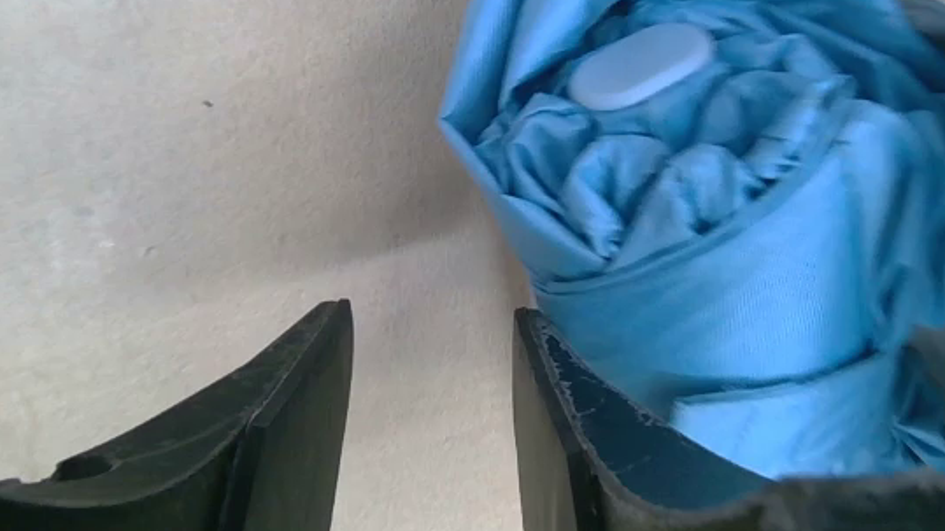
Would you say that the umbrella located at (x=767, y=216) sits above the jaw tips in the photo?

yes

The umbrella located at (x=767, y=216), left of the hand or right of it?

right

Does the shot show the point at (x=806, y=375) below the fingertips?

yes

